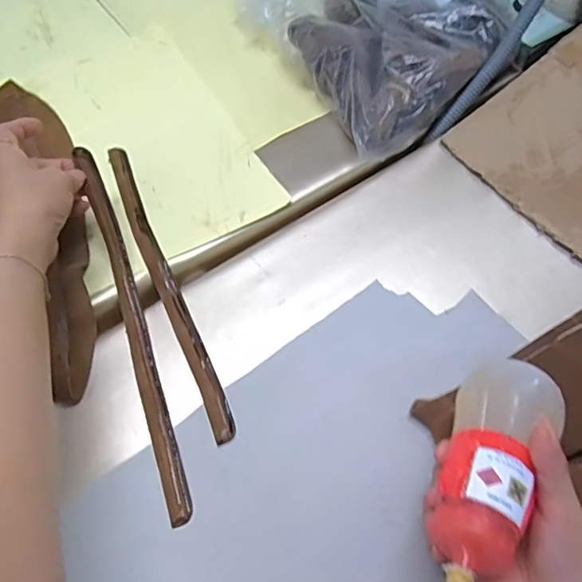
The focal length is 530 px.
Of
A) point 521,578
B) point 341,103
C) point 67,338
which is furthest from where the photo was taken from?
point 341,103

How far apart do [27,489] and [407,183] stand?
1.382 ft

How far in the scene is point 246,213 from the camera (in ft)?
1.683

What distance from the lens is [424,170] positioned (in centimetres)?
54.5

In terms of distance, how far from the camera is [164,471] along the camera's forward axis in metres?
0.396

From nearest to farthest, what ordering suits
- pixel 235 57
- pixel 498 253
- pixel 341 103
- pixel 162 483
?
1. pixel 162 483
2. pixel 498 253
3. pixel 341 103
4. pixel 235 57

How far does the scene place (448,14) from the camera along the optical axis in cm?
55.5

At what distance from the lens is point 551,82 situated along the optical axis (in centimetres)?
57.3

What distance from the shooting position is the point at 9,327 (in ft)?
1.021

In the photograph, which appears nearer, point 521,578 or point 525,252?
point 521,578

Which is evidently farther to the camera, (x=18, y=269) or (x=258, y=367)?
(x=258, y=367)

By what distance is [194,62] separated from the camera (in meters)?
0.616

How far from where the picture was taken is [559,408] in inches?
13.29

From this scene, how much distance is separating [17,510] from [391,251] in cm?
36.1

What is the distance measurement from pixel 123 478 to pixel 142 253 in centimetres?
19.7

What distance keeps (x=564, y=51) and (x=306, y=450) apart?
518 mm

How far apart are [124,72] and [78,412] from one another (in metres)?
0.396

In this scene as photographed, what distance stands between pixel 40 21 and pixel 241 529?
0.630 metres

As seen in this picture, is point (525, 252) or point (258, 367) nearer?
point (258, 367)

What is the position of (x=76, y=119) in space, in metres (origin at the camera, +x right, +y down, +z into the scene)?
(-0.231, -0.184, 0.570)

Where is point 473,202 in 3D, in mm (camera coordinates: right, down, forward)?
(180, -87, 522)

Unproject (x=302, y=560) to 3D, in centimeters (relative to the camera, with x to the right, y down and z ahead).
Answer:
(0.8, 19.1, 37.6)

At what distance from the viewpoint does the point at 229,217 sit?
0.509 meters
